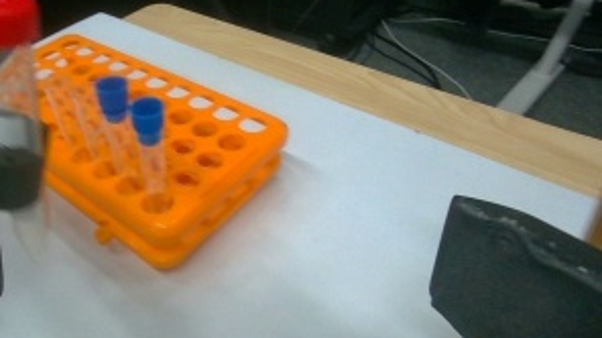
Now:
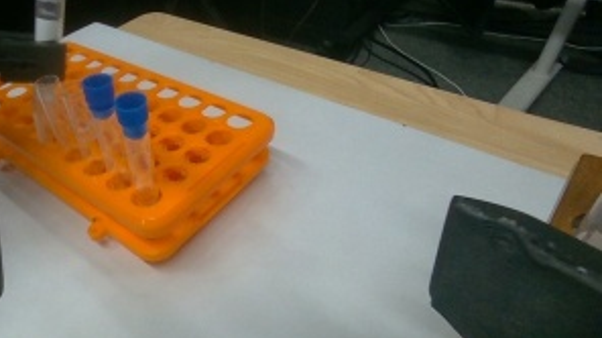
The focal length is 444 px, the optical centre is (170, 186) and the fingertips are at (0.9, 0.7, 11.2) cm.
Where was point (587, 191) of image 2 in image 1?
out of view
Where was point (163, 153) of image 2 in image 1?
[174, 156]
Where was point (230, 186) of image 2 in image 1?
[242, 191]
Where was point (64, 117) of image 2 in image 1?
[72, 114]
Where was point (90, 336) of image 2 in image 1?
out of view
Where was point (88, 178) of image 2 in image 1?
[97, 180]
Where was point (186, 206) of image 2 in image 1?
[198, 213]
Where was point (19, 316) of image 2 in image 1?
[24, 320]
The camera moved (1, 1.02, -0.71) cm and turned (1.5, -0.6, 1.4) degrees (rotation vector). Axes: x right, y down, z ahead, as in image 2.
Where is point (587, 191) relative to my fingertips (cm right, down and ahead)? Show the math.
Same point in image 1: out of view, so can't triangulate
Estimated depth ≈ 17.2 cm
Right of the camera = (x − centre x) × depth ÷ focal length = (587 − 170) × 17.2 ÷ 444 = 16.2 cm
Down from the camera = (y − centre y) × depth ÷ focal length = (191 − 186) × 17.2 ÷ 444 = 0.2 cm
Offset = (right, down, depth) − fingertips = (16.2, 0.2, 17.2) − (0.9, 0.7, 11.2) = (15.3, -0.5, 6.0) cm
Between the fingers? no
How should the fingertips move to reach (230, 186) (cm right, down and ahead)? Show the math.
Same point in image 1: (242, 191)
Lens distortion: small
Corrected for the turn = (242, 191) rotated by (-1.5, 0.6, -1.4) degrees = (247, 201)
Parallax in x = 247 − 230 = 17 px
Pixels from centre = 247 − 170 = 77 px
Depth = (focal length × move right − pixels from centre × move ahead) ÷ parallax = (444 × 1 − 77 × (-0.71)) ÷ 17 = (444 − (-54.67)) ÷ 17 = 498.67 ÷ 17 = 29.3 cm
Right of the camera = (x − centre x) × depth ÷ focal length = (230 − 170) × 29.3 ÷ 444 = 4.0 cm
Down from the camera = (y − centre y) × depth ÷ focal length = (186 − 186) × 29.3 ÷ 444 = 0.0 cm
Offset = (right, down, depth) − fingertips = (4.0, 0.0, 29.3) − (0.9, 0.7, 11.2) = (3.1, -0.7, 18.1) cm
Between the fingers? no
